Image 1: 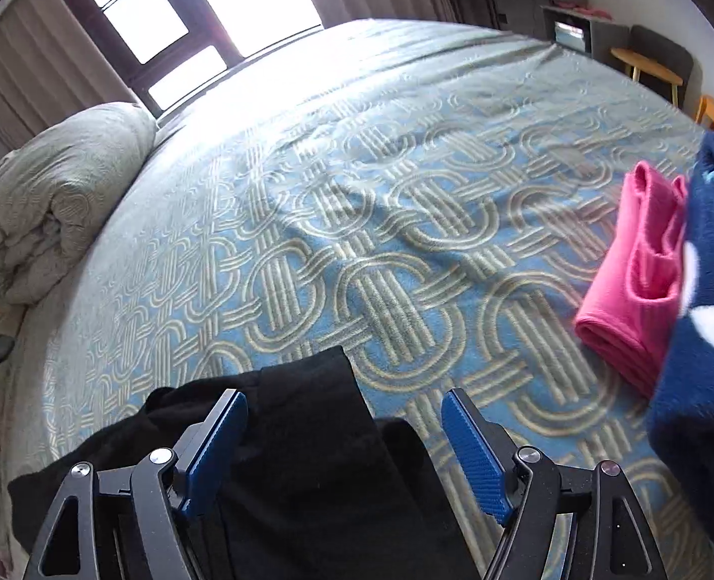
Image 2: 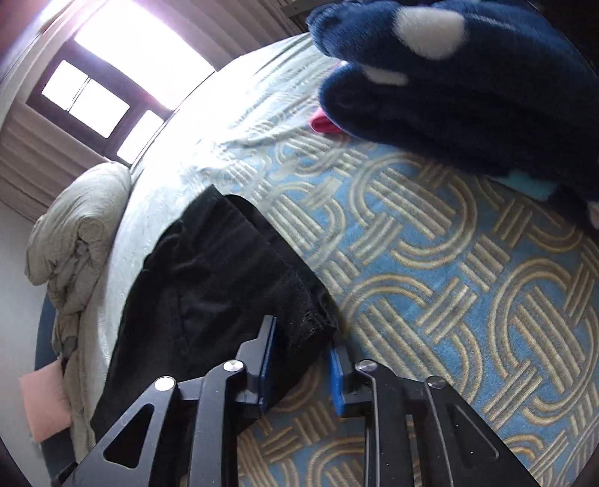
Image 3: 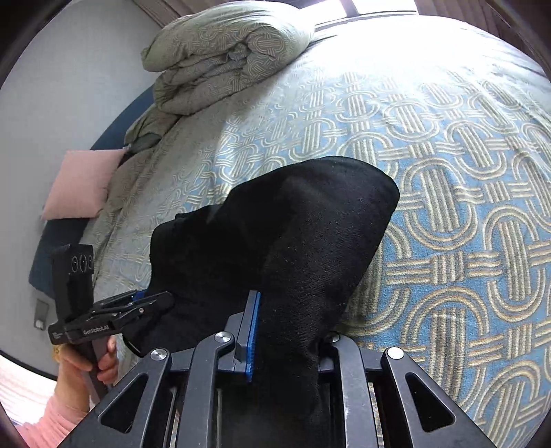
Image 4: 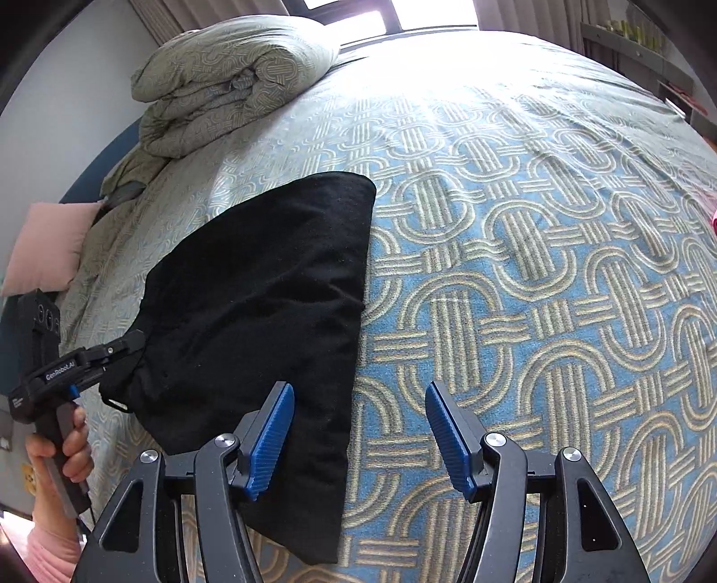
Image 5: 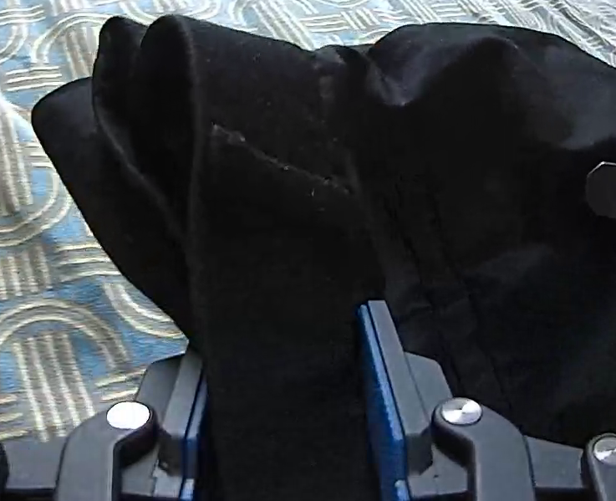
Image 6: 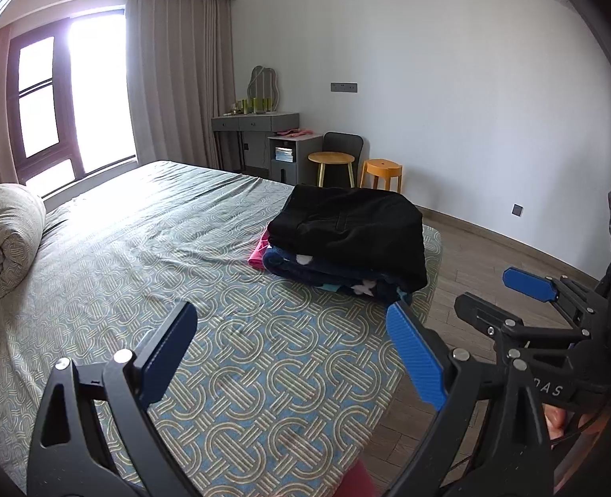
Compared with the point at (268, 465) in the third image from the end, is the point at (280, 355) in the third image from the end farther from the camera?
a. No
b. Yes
b. Yes

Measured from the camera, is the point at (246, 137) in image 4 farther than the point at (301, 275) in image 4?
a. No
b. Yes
b. Yes

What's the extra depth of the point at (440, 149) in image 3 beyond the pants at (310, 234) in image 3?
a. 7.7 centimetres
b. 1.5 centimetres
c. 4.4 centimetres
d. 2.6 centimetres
d. 2.6 centimetres

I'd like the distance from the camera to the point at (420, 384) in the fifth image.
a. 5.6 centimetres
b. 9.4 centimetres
b. 9.4 centimetres

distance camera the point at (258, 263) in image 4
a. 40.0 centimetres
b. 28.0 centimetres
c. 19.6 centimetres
c. 19.6 centimetres

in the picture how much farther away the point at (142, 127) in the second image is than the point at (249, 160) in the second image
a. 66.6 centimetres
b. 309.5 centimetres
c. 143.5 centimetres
c. 143.5 centimetres

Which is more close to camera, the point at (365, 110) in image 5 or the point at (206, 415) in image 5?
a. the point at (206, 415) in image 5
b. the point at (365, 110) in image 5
a. the point at (206, 415) in image 5

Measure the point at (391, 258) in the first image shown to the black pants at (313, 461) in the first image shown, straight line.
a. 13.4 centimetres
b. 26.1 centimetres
a. 13.4 centimetres

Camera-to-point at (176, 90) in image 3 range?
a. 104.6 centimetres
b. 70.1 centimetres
b. 70.1 centimetres

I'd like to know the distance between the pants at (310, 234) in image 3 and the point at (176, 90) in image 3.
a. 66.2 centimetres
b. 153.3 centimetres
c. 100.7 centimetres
c. 100.7 centimetres

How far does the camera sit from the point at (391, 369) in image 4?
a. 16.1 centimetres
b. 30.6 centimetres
a. 16.1 centimetres

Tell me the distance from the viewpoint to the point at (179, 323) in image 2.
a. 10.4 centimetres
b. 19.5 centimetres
b. 19.5 centimetres

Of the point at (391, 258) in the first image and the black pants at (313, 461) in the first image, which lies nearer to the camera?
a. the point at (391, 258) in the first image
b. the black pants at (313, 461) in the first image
b. the black pants at (313, 461) in the first image

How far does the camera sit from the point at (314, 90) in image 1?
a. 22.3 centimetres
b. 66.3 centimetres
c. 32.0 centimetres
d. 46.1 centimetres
d. 46.1 centimetres

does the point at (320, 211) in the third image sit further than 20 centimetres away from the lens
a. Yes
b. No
b. No

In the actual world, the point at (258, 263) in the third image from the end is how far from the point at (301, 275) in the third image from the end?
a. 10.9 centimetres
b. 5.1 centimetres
b. 5.1 centimetres

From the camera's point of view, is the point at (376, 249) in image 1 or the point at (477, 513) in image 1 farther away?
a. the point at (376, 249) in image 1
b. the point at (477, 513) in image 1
a. the point at (376, 249) in image 1

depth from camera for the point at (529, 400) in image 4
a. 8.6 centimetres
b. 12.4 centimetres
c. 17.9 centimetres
b. 12.4 centimetres

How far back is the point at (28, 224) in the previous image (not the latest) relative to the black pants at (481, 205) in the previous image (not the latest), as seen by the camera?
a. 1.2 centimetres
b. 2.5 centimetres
b. 2.5 centimetres

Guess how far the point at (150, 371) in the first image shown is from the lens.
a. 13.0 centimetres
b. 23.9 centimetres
b. 23.9 centimetres

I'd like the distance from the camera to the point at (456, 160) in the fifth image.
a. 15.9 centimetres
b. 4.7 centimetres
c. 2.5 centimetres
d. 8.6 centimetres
a. 15.9 centimetres

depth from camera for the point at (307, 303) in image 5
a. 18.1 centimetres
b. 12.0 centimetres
b. 12.0 centimetres

